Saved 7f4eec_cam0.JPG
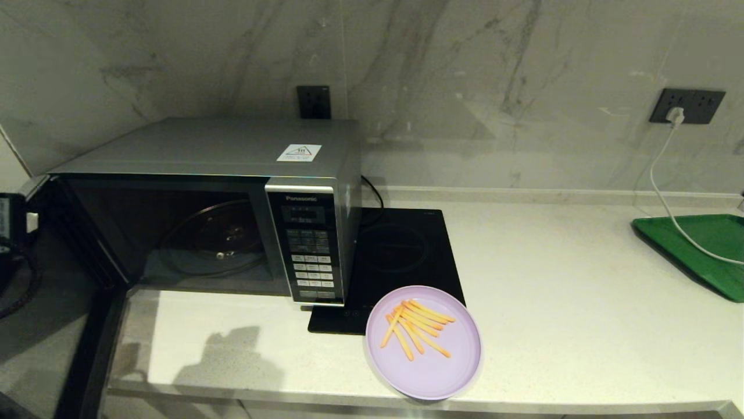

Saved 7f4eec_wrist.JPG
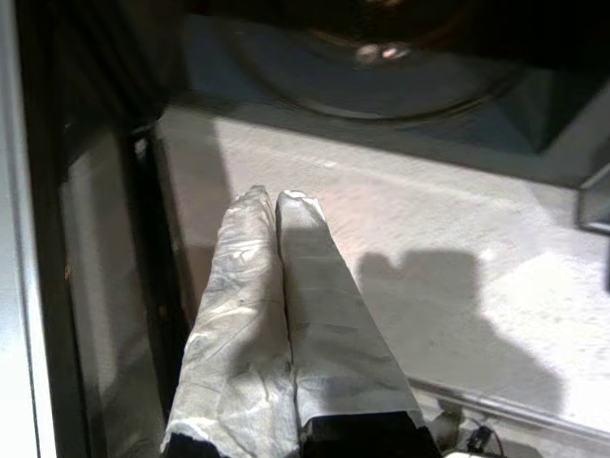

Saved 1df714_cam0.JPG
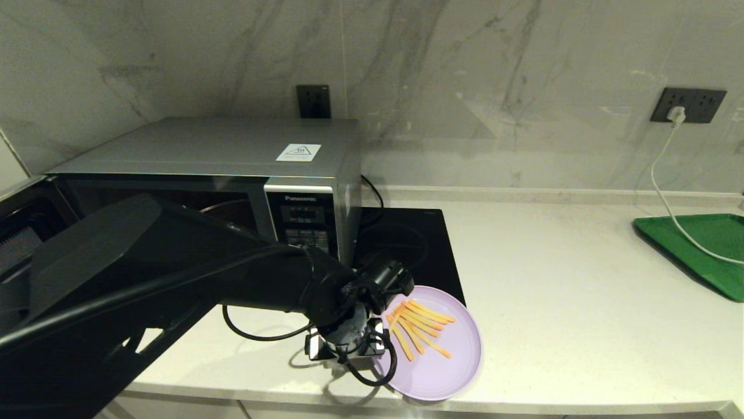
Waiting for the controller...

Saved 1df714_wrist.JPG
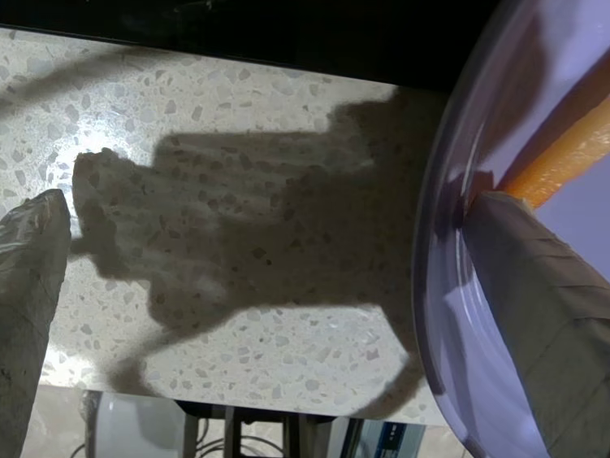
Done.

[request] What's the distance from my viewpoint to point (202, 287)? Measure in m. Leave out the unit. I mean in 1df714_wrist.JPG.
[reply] 0.15
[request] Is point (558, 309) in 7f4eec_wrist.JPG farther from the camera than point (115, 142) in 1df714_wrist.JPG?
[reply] Yes.
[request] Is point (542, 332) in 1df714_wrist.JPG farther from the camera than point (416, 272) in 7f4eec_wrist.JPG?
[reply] No.
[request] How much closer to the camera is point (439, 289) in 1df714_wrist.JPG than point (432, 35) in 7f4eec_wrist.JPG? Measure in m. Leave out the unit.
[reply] 0.35
